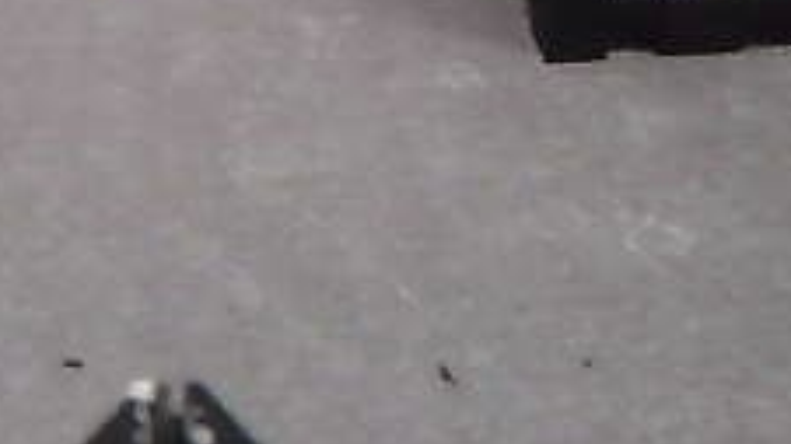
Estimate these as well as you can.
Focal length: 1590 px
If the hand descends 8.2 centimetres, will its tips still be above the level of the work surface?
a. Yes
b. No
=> a
